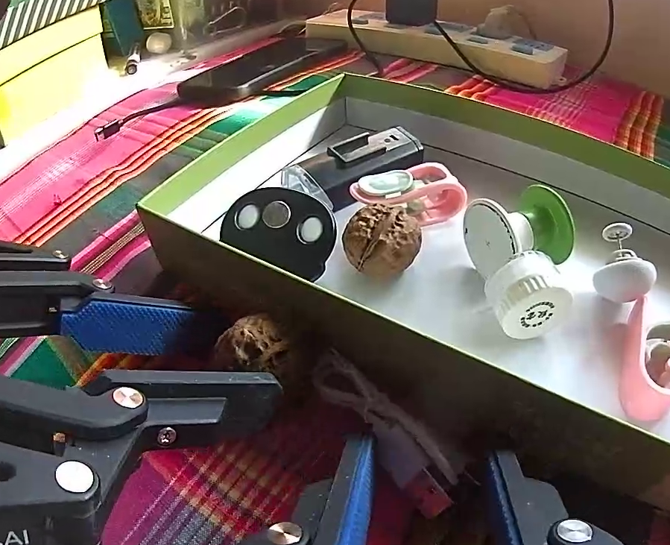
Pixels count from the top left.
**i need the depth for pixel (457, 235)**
0.191 m

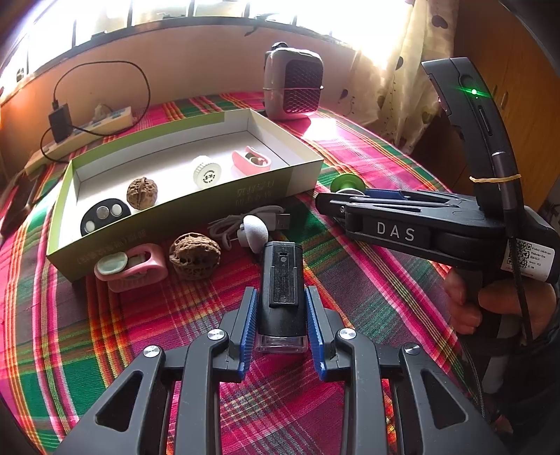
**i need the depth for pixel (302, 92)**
0.298 m

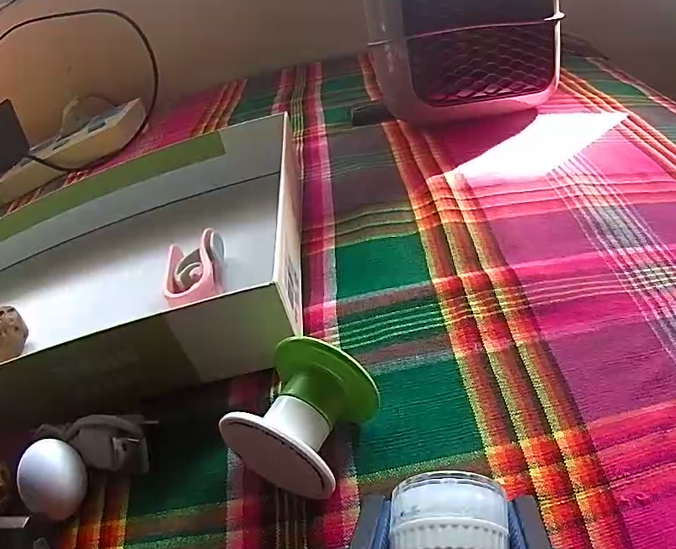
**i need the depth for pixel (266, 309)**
0.157 m

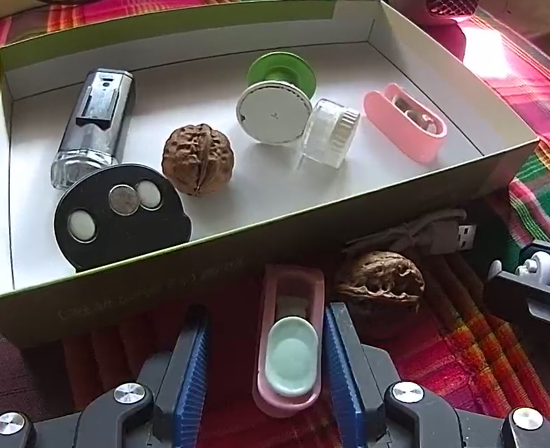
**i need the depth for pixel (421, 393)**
0.078 m

